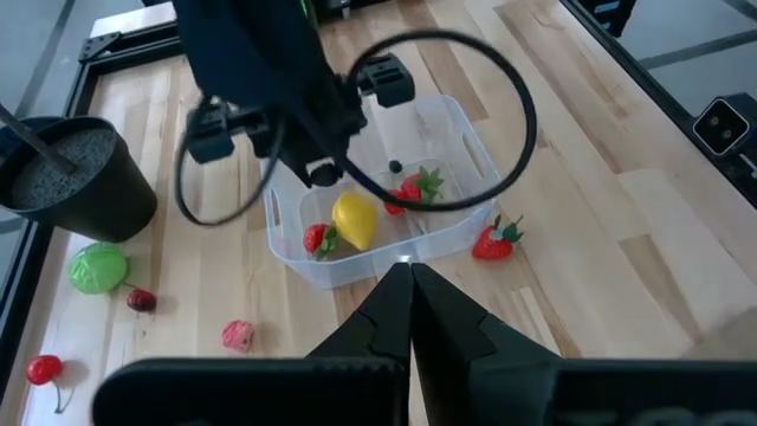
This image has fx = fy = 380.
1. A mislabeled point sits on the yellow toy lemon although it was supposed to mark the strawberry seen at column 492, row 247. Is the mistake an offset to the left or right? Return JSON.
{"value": "left"}
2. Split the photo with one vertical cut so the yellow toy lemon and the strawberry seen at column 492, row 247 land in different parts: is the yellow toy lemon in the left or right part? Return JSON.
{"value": "left"}
